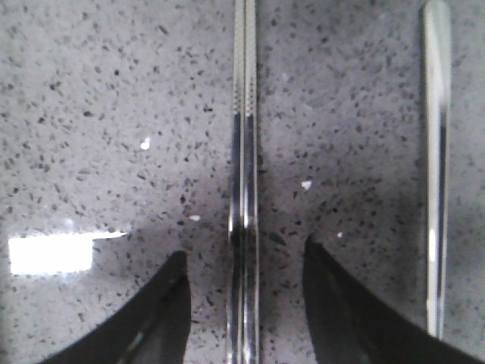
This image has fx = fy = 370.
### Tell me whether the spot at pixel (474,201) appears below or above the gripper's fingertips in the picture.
above

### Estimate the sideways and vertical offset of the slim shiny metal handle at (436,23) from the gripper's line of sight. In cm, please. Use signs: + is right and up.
(6, 7)

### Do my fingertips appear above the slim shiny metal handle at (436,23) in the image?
no

